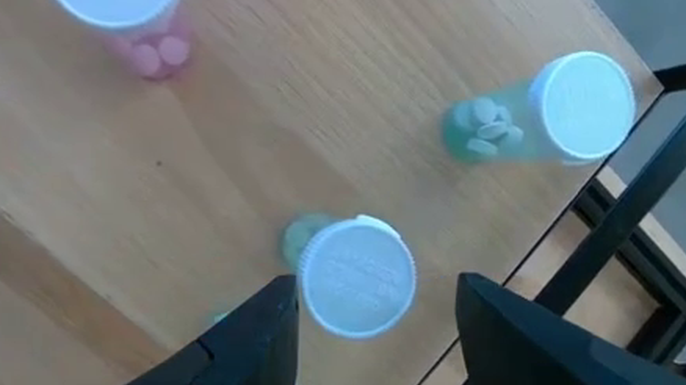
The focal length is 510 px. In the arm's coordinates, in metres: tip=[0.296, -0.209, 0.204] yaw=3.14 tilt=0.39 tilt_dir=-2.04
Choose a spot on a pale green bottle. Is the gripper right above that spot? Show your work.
Pale green bottle: at (357, 273)
Where the gripper would land: (381, 289)
Error right in the picture ≈ -0.006 m
Error up in the picture ≈ 0.004 m
Picture right, in the arm's axes = (cos(yaw), sin(yaw)) = (cos(3.14), sin(3.14)) = (-1.000, 0.002)
Picture up, in the arm's axes = (-sin(yaw), cos(yaw)) = (-0.002, -1.000)
Move = error right · picture right + error up · picture up = -0.006 · (-1.000, 0.002) + 0.004 · (-0.002, -1.000) = (0.006, -0.004) m
Target = tip + move = (0.296, -0.209) + (0.006, -0.004) = (0.302, -0.213) m
Length of the move = √(0.006² + (-0.004)²) = 0.007 m
Lined up (within 0.02 m)? 0.007 < 0.02, so yes
